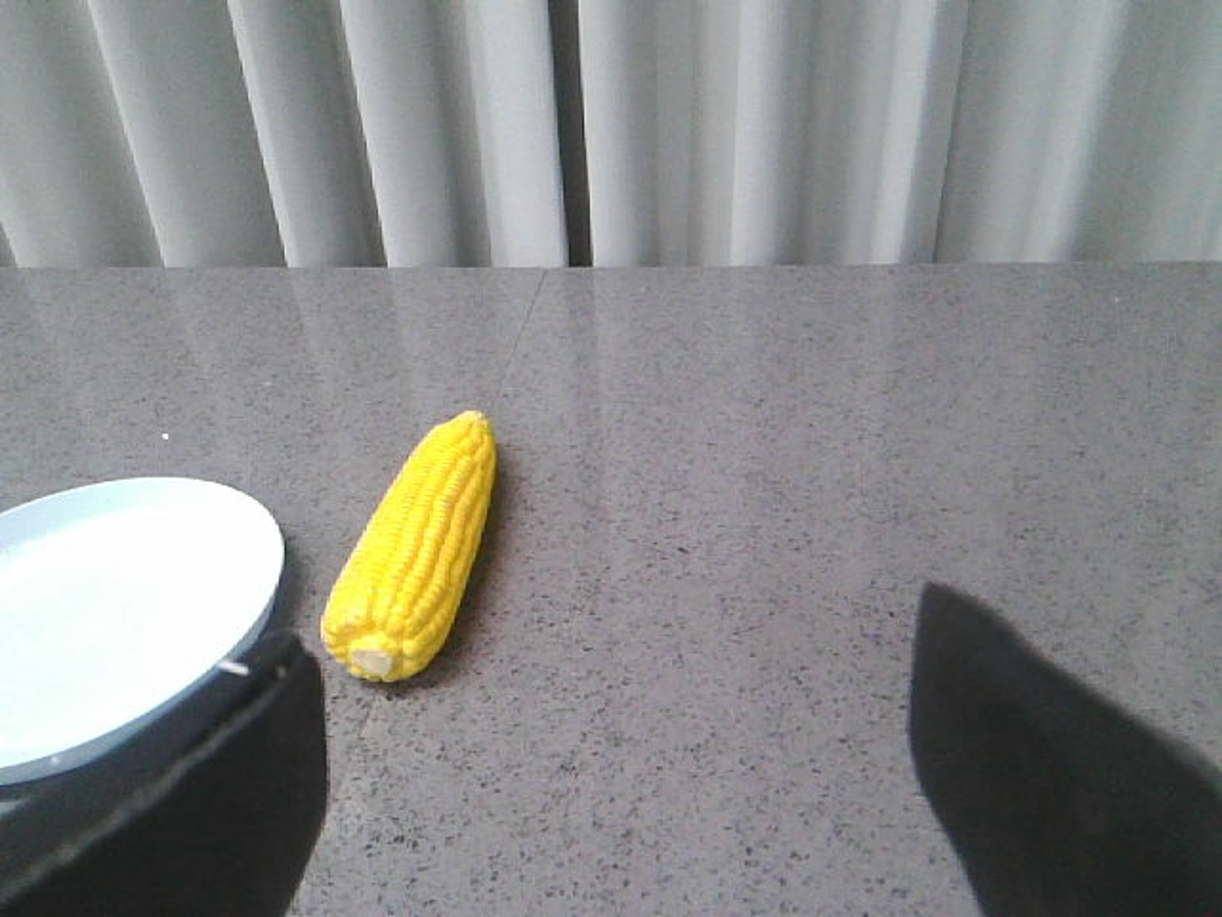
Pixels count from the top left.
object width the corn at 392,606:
0.051 meters.
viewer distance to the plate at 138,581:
0.451 meters.
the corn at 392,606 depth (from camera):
0.373 meters.
